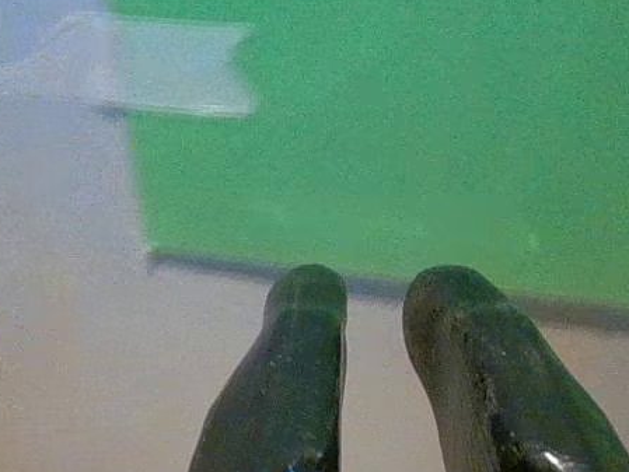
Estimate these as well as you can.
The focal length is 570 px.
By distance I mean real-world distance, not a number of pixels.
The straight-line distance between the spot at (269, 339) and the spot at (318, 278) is 2.0 cm.
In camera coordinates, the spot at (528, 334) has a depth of 6.9 cm.
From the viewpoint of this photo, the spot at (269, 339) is 7.2 cm away.
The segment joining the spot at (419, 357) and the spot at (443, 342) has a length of 1.5 cm.
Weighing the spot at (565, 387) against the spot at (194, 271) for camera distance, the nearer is the spot at (565, 387).
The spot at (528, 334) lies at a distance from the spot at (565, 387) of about 0.9 cm.
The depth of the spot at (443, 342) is 7.7 cm.
